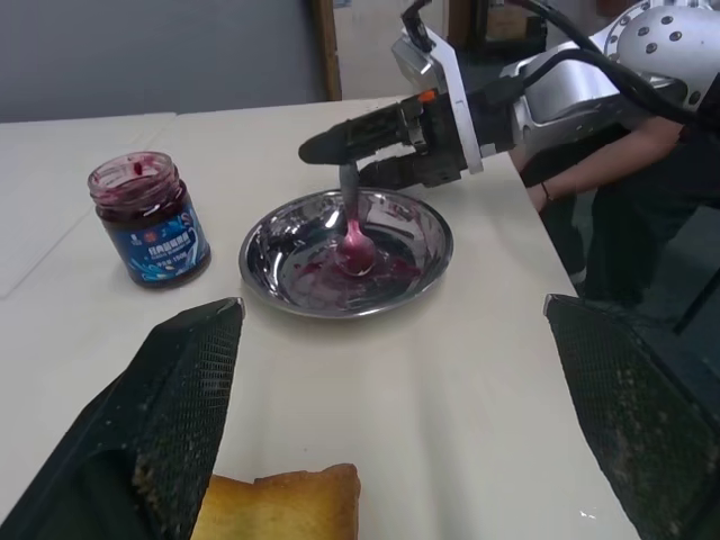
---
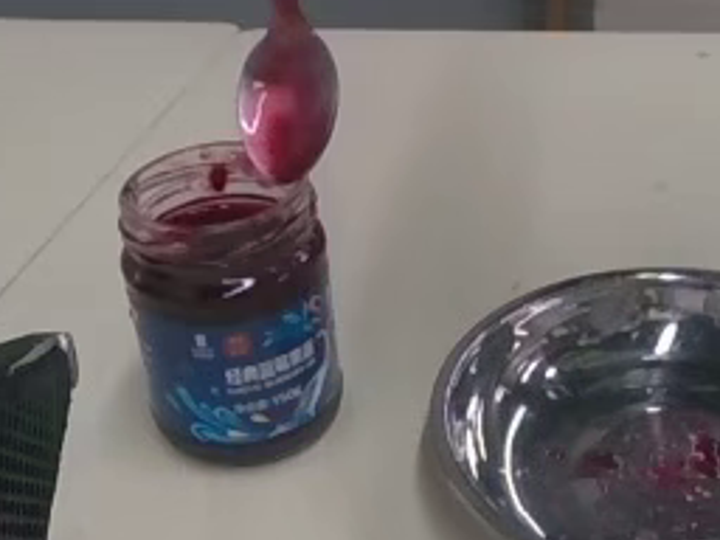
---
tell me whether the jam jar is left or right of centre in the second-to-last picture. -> Left.
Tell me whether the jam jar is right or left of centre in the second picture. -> Left.
